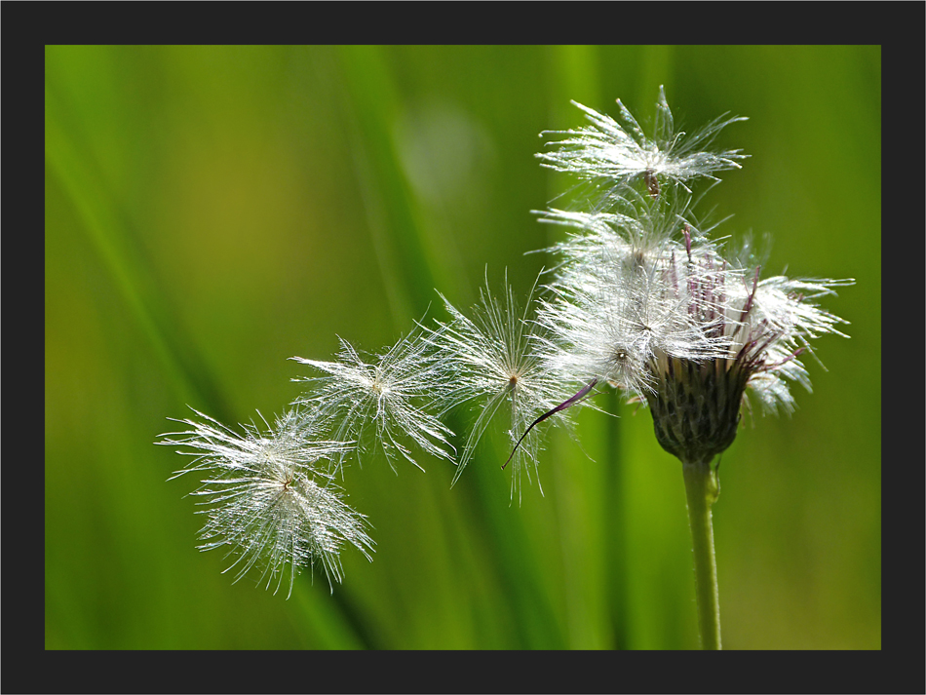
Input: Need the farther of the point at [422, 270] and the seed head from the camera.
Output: the point at [422, 270]
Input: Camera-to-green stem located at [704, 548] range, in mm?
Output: 97 mm
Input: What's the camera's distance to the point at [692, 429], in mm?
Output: 98 mm
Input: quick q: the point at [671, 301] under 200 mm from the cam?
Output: yes
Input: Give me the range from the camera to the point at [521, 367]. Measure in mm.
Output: 102 mm
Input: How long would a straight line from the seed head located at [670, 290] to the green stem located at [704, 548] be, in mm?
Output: 31 mm
